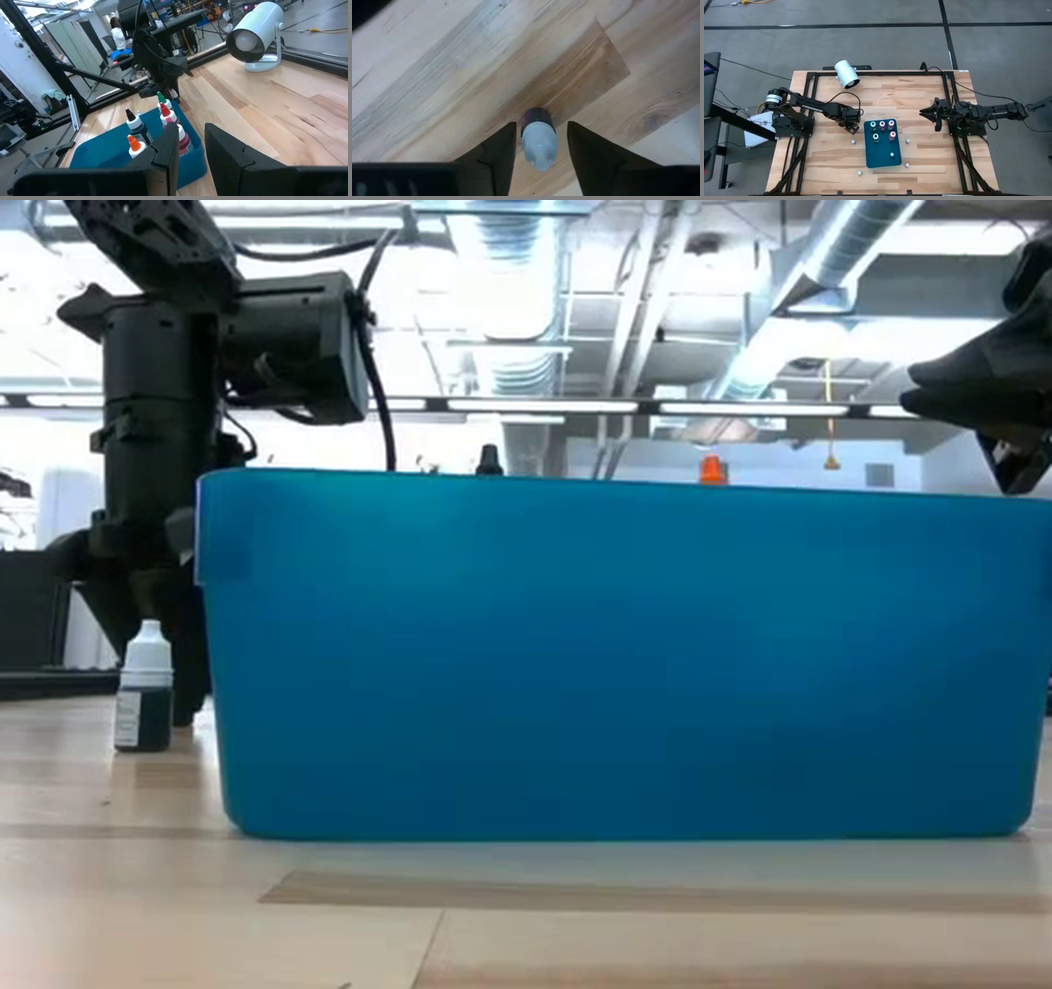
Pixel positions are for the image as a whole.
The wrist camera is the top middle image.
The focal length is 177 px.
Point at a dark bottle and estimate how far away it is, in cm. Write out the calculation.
Pixel: (538, 135)
Edge pixels: (521, 142), (557, 136)
Size in pixels = sqrt((557 - 521)^2 + (142 - 136)^2) = 36 px
True size: about 1.8 cm
Distance = focal length * true size / size in pixels = 177 * 1.8 / 36 = 8.9 cm
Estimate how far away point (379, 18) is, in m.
0.103
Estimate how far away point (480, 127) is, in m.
0.121
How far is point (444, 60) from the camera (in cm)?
10.9
